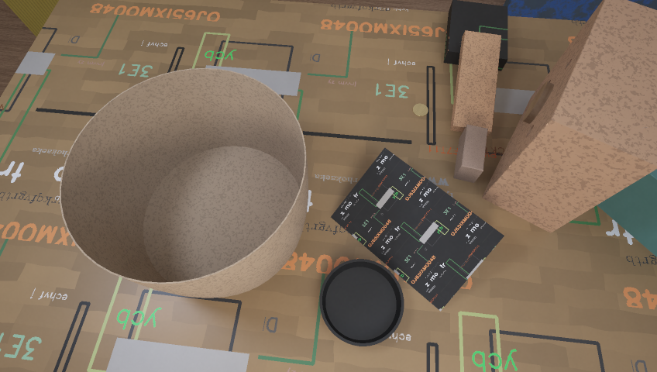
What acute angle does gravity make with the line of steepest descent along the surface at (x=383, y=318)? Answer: ~90°
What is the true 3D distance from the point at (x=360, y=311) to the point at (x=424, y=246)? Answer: ~9 cm
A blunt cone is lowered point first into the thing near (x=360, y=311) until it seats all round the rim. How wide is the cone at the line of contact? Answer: ~7 cm
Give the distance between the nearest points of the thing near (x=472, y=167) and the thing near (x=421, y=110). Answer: ~5 cm
